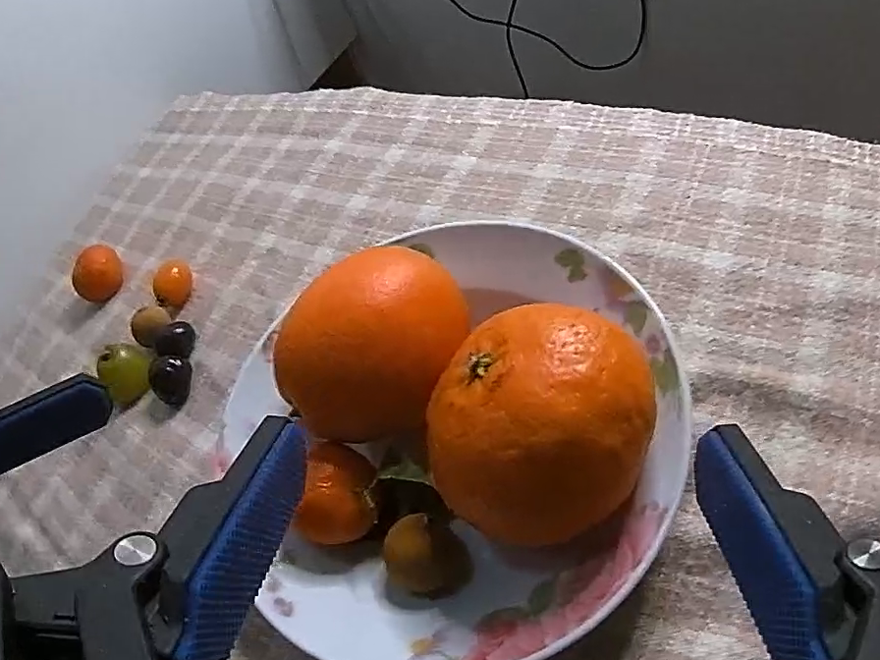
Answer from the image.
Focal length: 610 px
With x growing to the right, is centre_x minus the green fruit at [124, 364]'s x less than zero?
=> no
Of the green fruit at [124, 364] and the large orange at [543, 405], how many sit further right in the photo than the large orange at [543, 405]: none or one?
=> none
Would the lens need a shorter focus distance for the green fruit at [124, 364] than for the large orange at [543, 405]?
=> no
